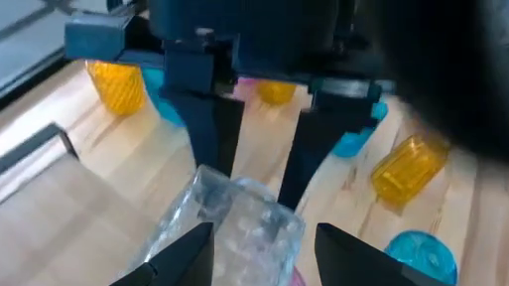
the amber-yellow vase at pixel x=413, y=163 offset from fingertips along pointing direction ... 11 inches.
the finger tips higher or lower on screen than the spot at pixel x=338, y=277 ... Higher.
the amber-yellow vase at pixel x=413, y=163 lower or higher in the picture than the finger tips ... Higher.
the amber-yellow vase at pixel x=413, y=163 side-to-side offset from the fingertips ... 8 inches to the right.
